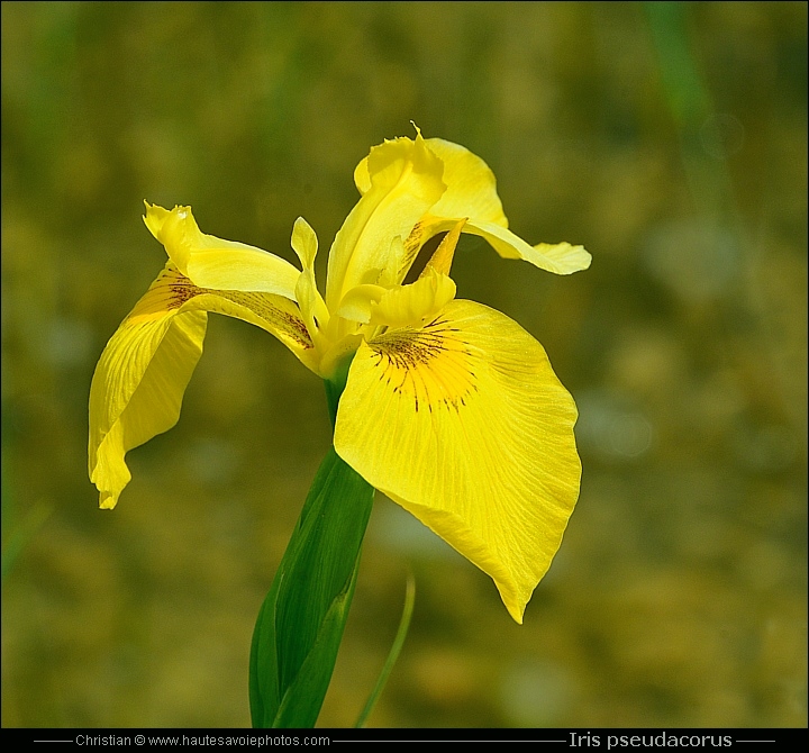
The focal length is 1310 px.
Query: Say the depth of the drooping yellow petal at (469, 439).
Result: 22.6 cm.
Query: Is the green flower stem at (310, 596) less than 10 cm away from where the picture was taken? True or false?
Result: False.
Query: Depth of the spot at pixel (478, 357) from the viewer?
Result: 23.9 cm.
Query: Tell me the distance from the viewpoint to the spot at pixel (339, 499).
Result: 24.7 cm.
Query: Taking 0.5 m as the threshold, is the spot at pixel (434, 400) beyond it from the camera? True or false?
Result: False.
